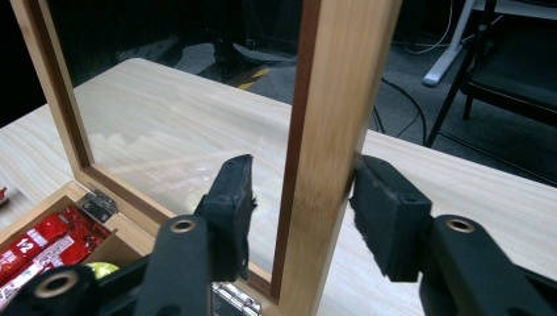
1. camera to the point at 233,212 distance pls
7.0 cm
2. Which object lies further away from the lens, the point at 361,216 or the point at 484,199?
The point at 484,199
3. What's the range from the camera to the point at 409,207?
7.0 cm
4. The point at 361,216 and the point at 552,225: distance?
28.2 cm
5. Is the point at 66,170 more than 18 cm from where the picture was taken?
Yes
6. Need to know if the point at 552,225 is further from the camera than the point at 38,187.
No
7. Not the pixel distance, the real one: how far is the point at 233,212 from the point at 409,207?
4.3 cm
